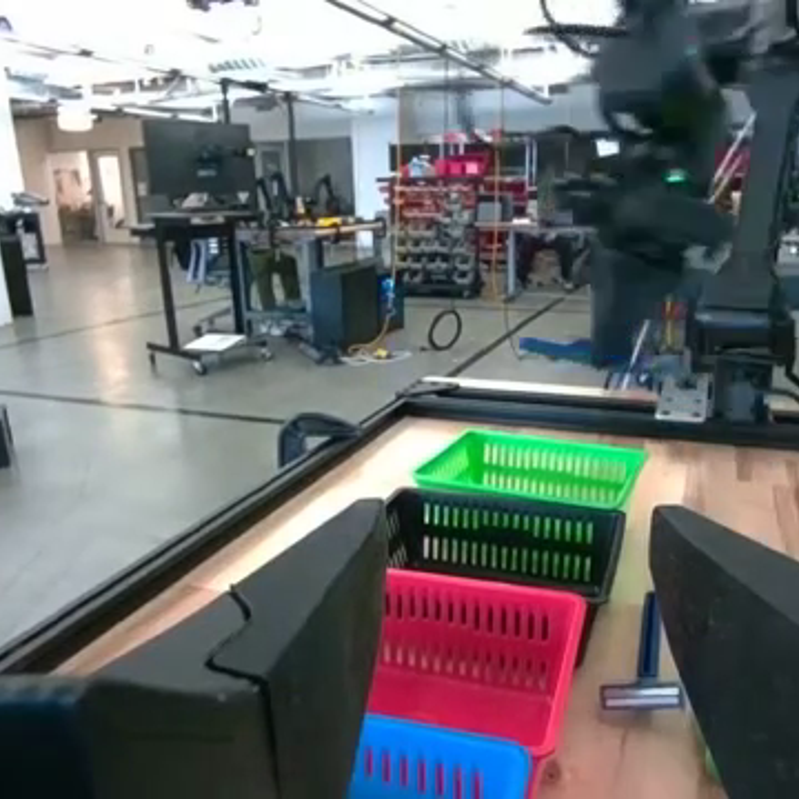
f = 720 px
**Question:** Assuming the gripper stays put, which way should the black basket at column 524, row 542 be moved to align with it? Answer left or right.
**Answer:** Left

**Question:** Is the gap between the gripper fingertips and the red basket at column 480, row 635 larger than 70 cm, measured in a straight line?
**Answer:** No

